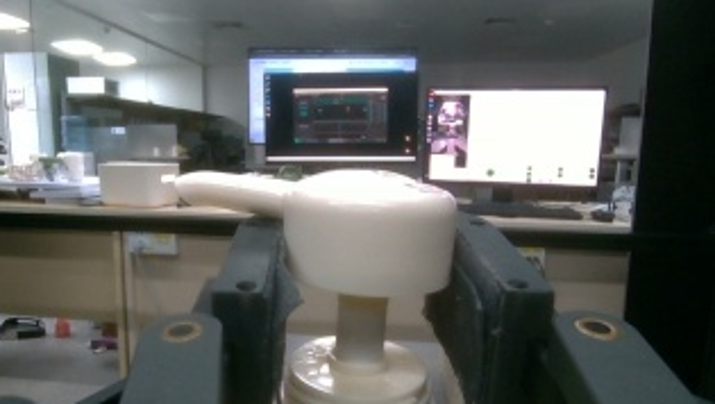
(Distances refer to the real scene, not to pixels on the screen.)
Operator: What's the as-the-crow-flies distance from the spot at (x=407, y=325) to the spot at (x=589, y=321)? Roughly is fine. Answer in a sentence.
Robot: A straight line from the spot at (x=407, y=325) to the spot at (x=589, y=321) would be 167 cm long.
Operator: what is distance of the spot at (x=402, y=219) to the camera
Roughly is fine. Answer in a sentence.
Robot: The range from the camera to the spot at (x=402, y=219) is 7 cm.
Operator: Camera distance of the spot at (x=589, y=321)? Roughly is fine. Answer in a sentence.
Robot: Measured from the camera, the spot at (x=589, y=321) is 7 cm away.
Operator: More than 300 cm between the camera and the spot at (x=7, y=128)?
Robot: yes
